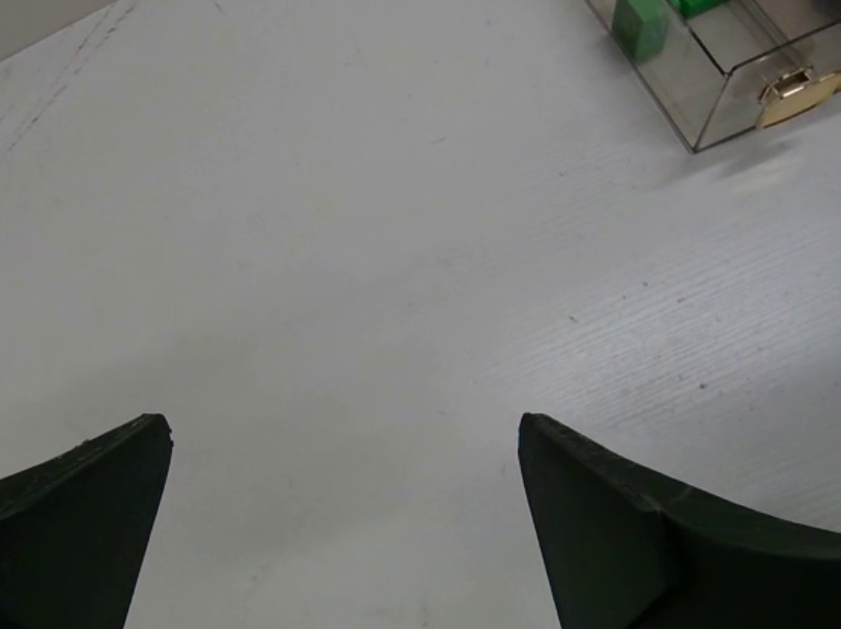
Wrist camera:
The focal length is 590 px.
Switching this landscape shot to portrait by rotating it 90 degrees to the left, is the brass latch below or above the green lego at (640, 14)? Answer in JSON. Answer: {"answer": "above"}
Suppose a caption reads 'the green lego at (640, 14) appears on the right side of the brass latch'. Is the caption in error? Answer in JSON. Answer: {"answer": "yes"}
